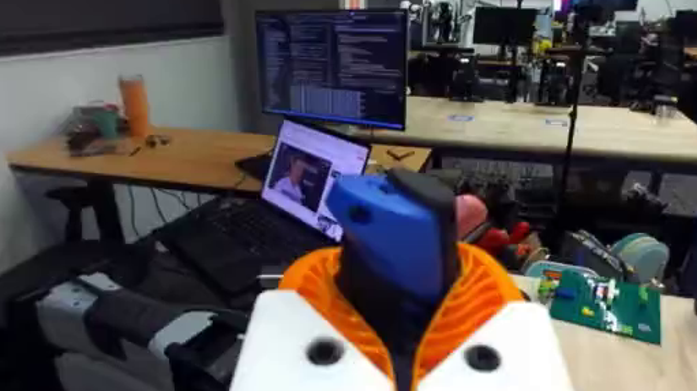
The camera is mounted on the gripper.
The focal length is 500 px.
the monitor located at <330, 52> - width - 34.0 cm.
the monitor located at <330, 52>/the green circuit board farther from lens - The monitor.
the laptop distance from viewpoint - 101.9 cm.
